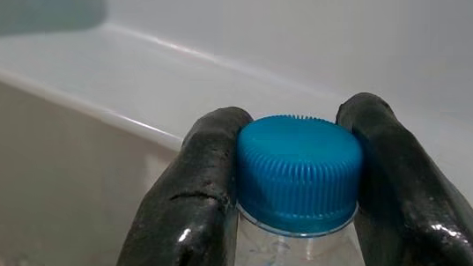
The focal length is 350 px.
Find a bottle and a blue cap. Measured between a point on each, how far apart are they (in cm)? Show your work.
Bottle: at (281, 173), depth ≈ 7.0 cm
Blue cap: at (300, 164), depth ≈ 7.1 cm
Difference in the image plane ≈ 0.4 cm
Depth difference = 7.1 - 7.0 = 0.1 cm
Straight-line distance = √(difference in the image plane² + depth difference²) = √(0.4² + 0.1²) = 0.4 cm
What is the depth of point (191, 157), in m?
0.070
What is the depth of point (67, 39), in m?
0.196
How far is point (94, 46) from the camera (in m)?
0.195
